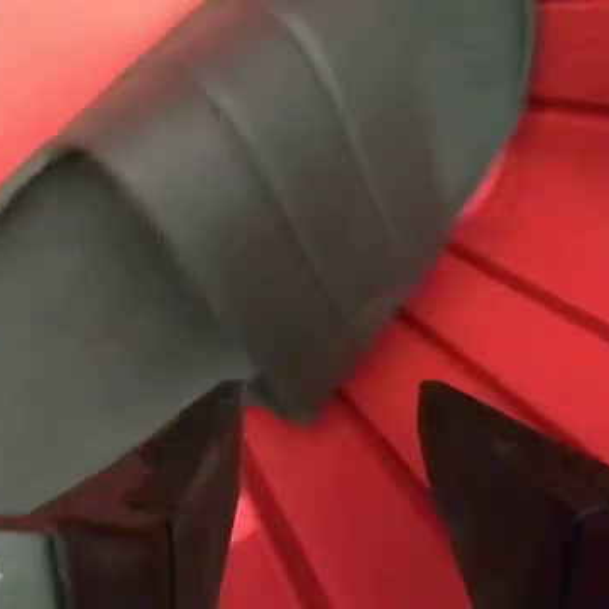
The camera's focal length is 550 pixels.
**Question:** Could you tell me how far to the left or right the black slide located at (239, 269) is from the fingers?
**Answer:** Left: 19 mm

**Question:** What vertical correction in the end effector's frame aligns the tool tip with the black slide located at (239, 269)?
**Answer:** Up: 21 mm

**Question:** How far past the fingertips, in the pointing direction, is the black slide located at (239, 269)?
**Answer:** 20 mm

